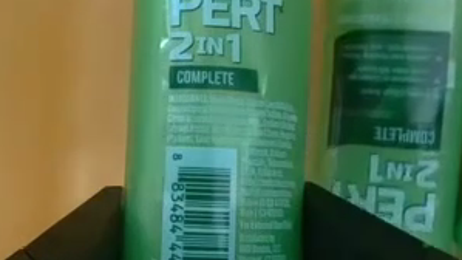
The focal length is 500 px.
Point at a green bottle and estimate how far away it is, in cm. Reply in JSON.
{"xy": [218, 121], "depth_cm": 8.4}
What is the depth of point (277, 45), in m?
0.088
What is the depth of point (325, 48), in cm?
13.1
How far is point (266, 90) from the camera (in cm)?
8.7
